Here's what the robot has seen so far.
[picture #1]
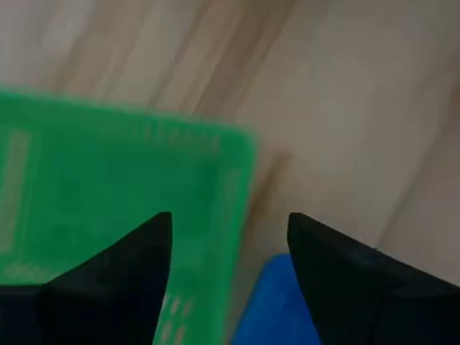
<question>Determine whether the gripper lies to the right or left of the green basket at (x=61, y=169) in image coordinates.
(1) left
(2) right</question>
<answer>(2) right</answer>
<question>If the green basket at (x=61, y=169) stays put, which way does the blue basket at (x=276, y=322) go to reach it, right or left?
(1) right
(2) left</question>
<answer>(2) left</answer>
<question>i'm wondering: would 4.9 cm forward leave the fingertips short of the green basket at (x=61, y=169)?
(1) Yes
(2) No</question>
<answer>(1) Yes</answer>
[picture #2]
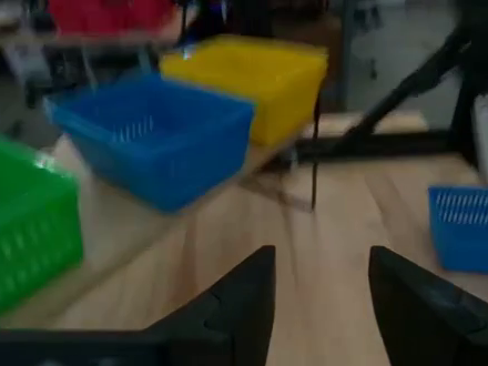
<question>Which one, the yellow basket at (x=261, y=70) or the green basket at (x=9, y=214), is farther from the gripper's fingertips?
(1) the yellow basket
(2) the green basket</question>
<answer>(1) the yellow basket</answer>
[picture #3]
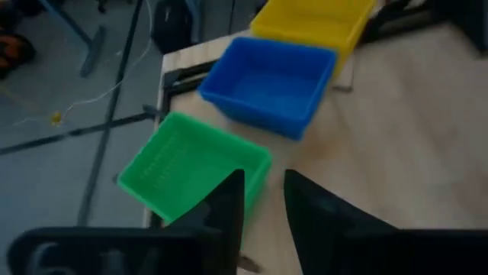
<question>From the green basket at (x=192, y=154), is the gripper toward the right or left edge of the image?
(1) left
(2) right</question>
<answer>(2) right</answer>
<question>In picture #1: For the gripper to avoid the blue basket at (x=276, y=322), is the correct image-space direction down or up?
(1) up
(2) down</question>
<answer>(1) up</answer>
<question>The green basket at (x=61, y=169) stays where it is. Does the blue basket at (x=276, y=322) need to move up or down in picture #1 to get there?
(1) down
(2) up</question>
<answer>(2) up</answer>
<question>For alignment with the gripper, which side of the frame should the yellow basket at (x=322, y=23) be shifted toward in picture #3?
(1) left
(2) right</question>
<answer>(1) left</answer>
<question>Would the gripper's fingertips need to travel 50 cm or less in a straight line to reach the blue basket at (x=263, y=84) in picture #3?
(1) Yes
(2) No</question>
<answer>(1) Yes</answer>
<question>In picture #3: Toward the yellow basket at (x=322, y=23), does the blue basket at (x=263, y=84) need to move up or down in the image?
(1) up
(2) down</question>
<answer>(1) up</answer>
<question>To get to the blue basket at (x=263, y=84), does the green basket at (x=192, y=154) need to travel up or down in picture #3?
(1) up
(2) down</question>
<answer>(1) up</answer>
